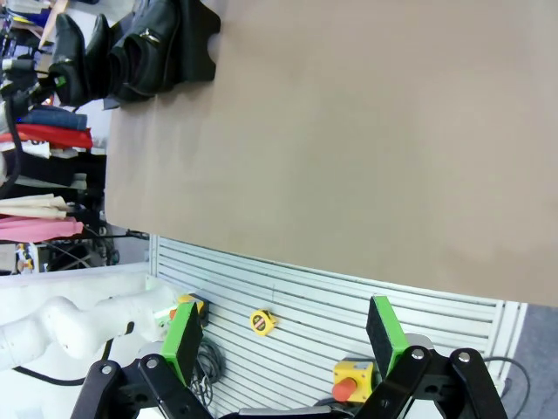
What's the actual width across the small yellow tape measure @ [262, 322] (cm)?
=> Roughly 5.8 cm
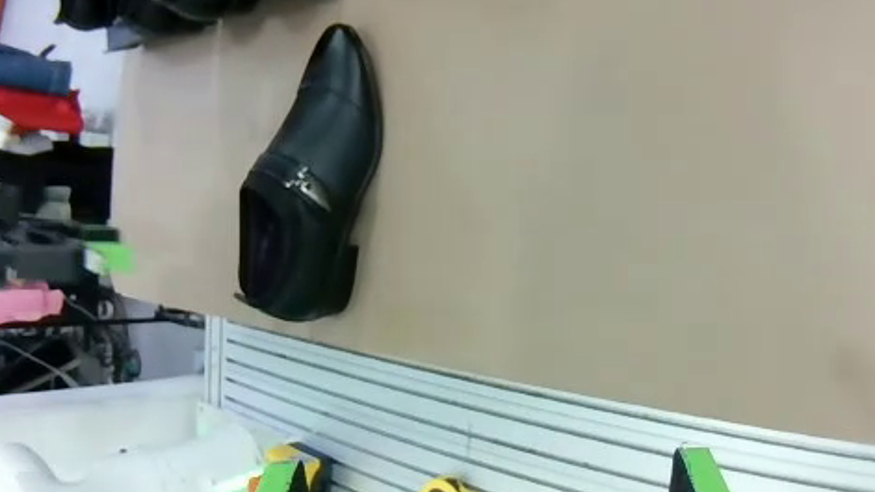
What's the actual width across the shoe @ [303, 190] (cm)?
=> Roughly 10.1 cm
